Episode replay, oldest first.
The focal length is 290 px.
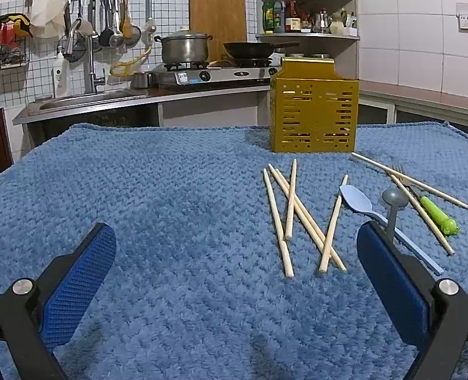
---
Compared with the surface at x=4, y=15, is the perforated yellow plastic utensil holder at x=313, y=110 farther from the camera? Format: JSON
{"result": false}
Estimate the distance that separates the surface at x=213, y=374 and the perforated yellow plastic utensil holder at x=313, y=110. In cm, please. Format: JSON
{"result_cm": 42.9}
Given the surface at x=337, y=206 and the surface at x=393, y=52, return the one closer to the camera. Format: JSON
{"result": "surface at x=337, y=206"}
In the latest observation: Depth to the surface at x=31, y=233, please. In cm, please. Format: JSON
{"result_cm": 26.9}
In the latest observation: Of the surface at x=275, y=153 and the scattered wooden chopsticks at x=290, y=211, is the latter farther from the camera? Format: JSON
{"result": false}
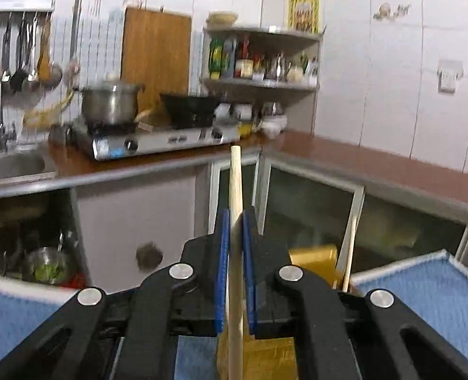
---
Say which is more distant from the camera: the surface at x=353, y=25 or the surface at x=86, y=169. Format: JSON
{"result": "surface at x=353, y=25"}
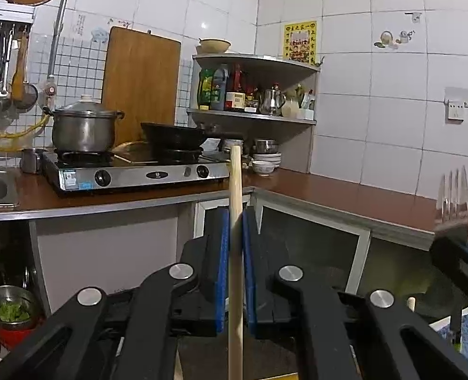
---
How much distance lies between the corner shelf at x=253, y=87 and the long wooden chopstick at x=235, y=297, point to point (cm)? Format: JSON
{"result_cm": 168.5}
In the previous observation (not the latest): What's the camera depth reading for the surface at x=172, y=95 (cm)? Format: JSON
{"result_cm": 128.9}
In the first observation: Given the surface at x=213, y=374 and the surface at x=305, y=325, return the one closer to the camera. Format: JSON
{"result": "surface at x=213, y=374"}
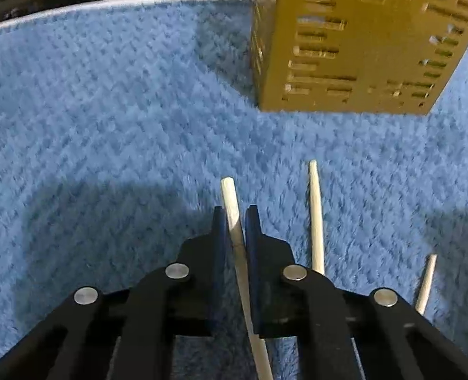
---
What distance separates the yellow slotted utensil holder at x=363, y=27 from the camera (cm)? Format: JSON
{"result_cm": 13.7}
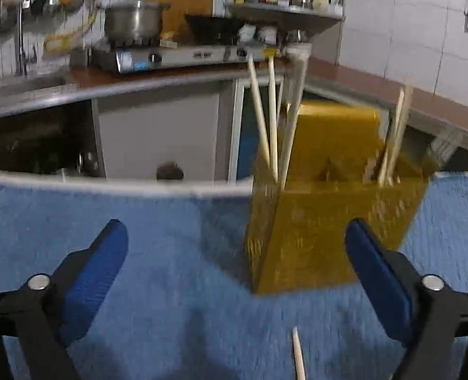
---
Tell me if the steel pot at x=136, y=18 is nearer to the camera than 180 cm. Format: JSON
{"result": true}
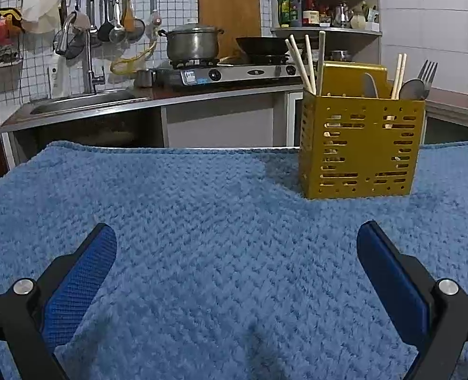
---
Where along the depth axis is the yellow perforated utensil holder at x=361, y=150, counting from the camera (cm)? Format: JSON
{"result_cm": 33.0}
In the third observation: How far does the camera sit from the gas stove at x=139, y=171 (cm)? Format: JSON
{"result_cm": 96.8}
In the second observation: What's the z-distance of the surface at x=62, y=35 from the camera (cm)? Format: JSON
{"result_cm": 106.8}
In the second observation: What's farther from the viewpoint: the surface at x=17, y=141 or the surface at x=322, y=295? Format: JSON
{"result": "surface at x=17, y=141"}
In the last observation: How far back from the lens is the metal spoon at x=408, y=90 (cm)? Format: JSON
{"result_cm": 30.8}
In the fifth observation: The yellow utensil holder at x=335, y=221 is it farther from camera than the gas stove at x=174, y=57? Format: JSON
{"result": false}
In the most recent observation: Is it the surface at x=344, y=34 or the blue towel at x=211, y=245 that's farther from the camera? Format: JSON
{"result": "surface at x=344, y=34"}
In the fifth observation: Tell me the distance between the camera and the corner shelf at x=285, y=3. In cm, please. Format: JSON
{"result_cm": 145.8}
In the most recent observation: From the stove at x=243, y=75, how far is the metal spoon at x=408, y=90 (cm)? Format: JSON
{"result_cm": 99.3}
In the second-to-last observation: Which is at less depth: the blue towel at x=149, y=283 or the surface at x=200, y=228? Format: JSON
{"result": "blue towel at x=149, y=283"}
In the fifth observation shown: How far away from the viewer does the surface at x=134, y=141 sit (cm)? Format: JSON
{"result_cm": 104.8}
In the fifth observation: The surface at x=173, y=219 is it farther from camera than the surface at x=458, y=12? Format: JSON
{"result": false}
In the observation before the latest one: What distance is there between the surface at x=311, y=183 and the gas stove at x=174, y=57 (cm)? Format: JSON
{"result_cm": 90.2}
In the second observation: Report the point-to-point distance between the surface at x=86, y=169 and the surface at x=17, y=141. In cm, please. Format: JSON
{"result_cm": 53.3}
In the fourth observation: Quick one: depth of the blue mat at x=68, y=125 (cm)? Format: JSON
{"result_cm": 18.3}
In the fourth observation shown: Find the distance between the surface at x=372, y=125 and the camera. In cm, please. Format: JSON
{"result_cm": 19.7}
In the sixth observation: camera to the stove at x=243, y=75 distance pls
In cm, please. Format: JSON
{"result_cm": 120.7}
